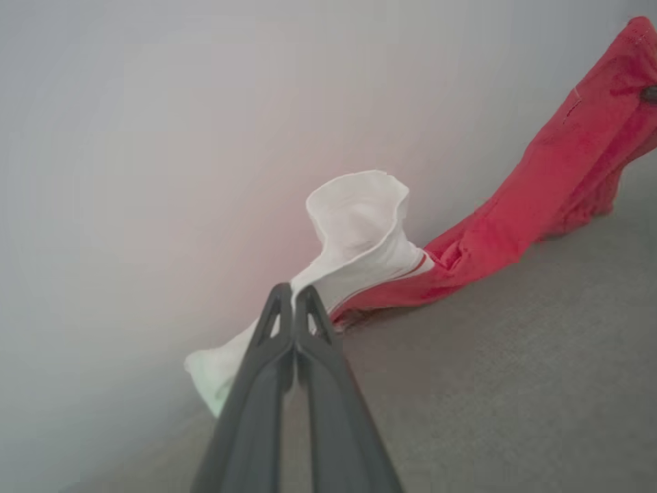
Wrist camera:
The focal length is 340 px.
- Find the depth of the spot at [510, 396]. (Unit: inches) No need to be exact. Return JSON.
- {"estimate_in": 8}
- Which one is more in the foreground, the garment at [545, 185] or the spot at [55, 128]? Return JSON.
- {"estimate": "spot at [55, 128]"}
- How far is the pale wall at [33, 172] from where the picture was taken? (Unit: inches) No need to be exact. Return JSON.
- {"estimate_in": 9}
- Give the depth of the spot at [541, 96] relative to the camera. (Unit: inches) No need to be exact. Return JSON.
- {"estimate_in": 17}
- Range to the spot at [128, 476]? (Unit: inches) No need to be exact. Return JSON.
- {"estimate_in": 10}
- Is the spot at [562, 286] nearer to the point the photo was taken from than the spot at [161, 24]? Return JSON.
- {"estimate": false}
